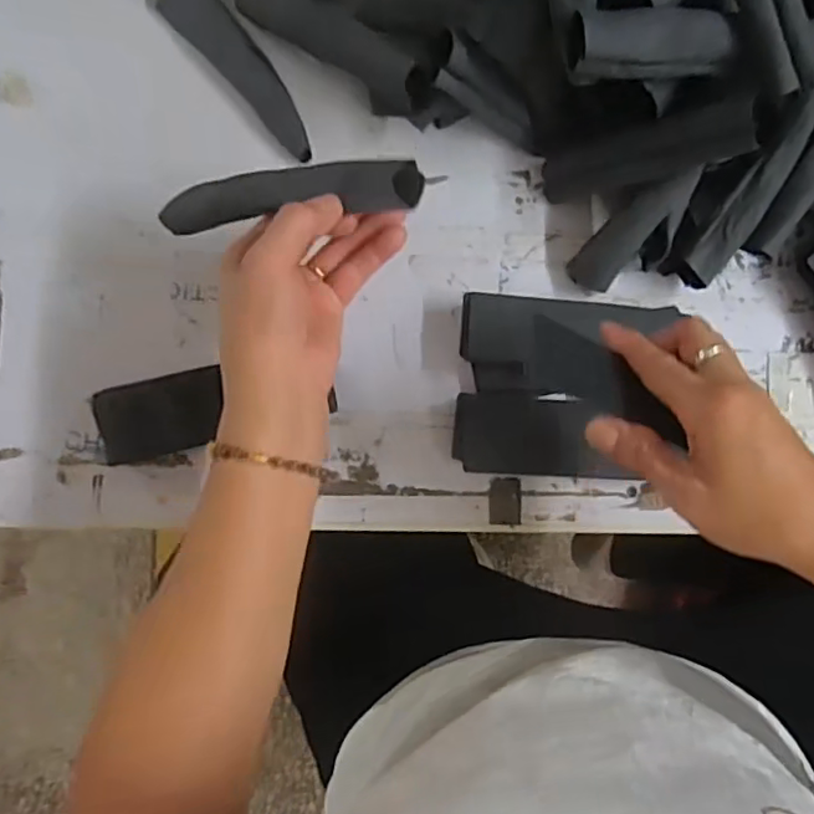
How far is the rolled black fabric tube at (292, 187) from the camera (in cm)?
40.0
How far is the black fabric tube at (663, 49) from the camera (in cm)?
39.4
